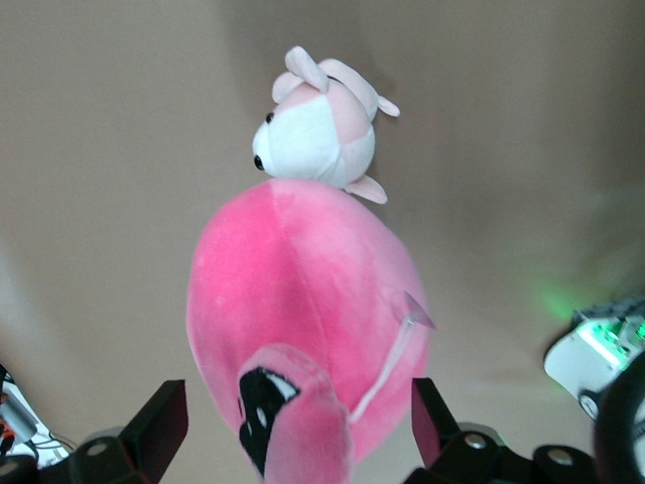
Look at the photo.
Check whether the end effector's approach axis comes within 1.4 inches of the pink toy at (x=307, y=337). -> yep
